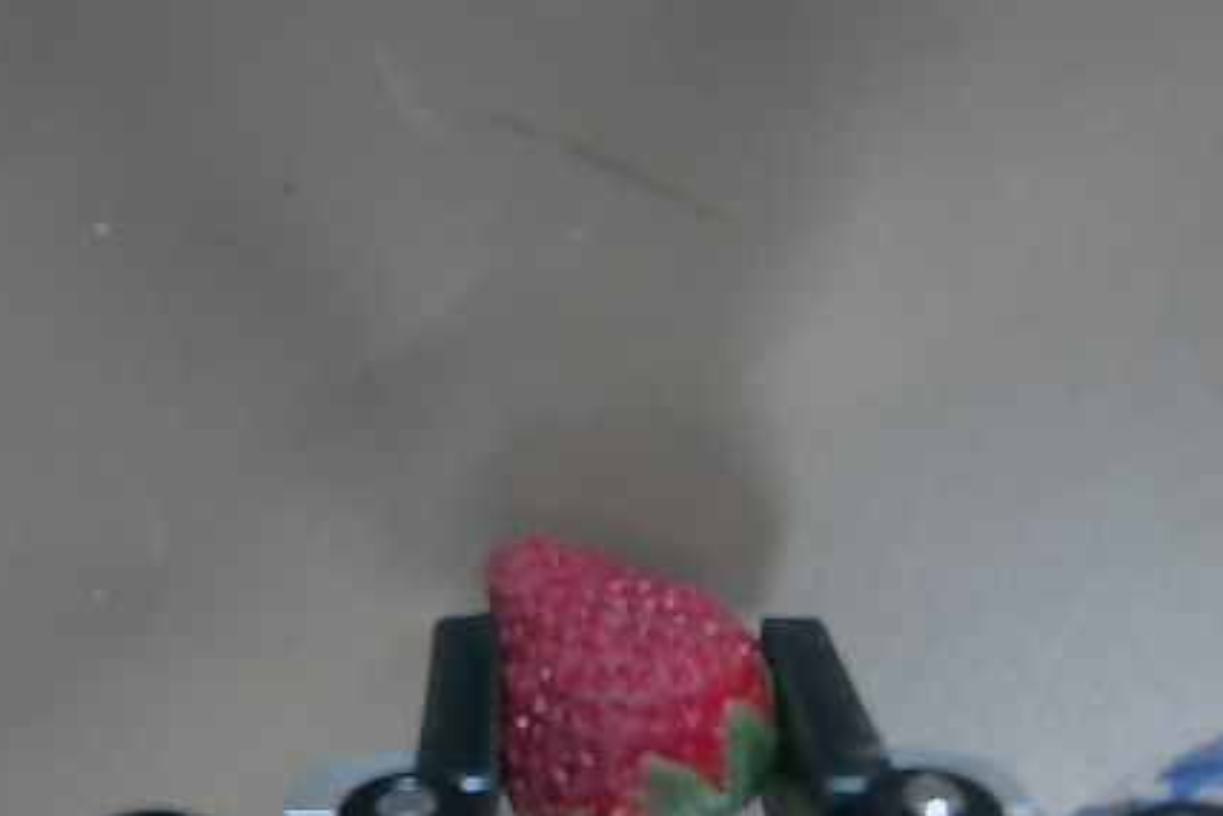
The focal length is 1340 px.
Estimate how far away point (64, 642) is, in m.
0.166
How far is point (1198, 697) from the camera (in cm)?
15.8
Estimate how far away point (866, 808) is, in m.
0.114
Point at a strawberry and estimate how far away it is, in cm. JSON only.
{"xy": [637, 720], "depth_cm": 12.9}
